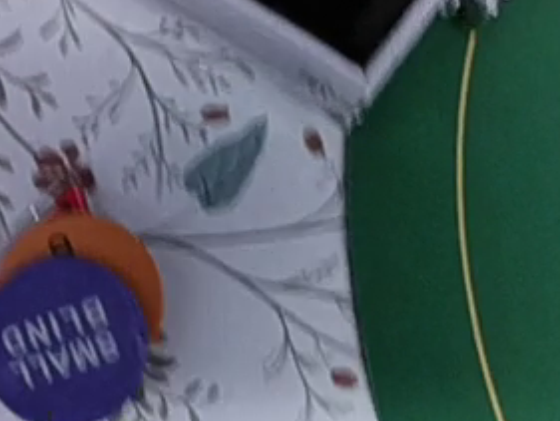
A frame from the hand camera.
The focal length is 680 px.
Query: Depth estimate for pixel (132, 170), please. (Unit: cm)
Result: 19.9 cm
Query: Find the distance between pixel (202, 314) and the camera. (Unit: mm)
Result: 193 mm
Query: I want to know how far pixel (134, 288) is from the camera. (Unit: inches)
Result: 7.1 in
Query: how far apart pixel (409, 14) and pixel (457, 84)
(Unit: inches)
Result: 2.0 in
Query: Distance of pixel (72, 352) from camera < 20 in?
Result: yes
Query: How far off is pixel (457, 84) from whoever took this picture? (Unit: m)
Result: 0.213 m
